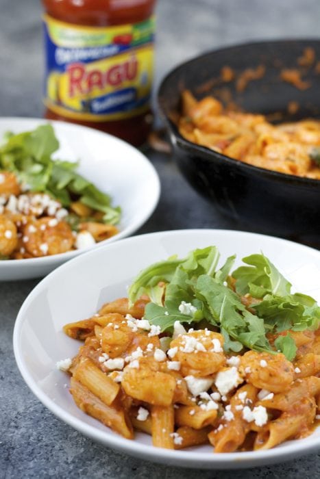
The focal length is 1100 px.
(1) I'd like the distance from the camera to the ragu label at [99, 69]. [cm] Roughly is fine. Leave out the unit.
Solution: 100
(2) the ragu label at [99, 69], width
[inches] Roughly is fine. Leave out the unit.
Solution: 3
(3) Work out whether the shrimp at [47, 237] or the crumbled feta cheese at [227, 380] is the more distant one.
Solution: shrimp
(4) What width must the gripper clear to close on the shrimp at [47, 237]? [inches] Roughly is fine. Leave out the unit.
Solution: 1
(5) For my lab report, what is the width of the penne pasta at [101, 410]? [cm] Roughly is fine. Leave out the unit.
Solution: 1
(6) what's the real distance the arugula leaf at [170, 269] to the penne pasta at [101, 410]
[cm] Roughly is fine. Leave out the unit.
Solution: 13
